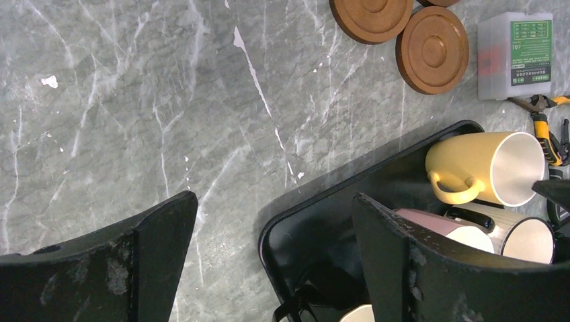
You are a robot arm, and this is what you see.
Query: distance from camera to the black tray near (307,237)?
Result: Its depth is about 35.1 centimetres.
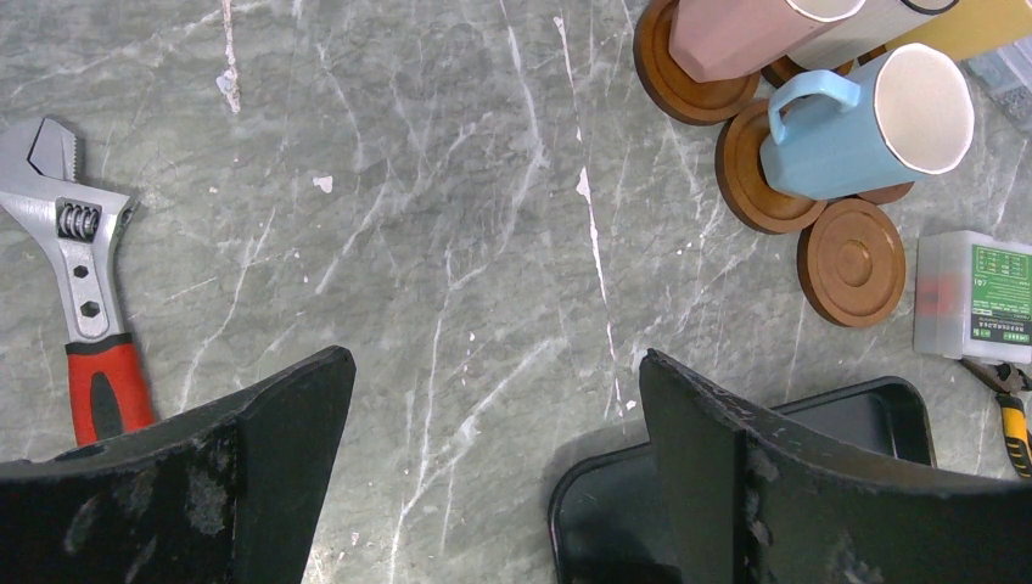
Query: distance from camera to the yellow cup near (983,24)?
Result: Its depth is about 39.7 centimetres.
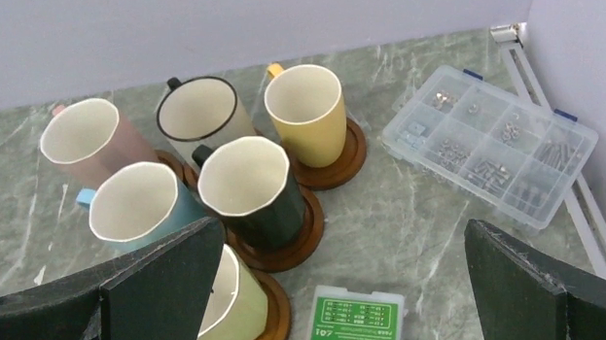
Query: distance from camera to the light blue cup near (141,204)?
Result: Its depth is about 40.5 centimetres.
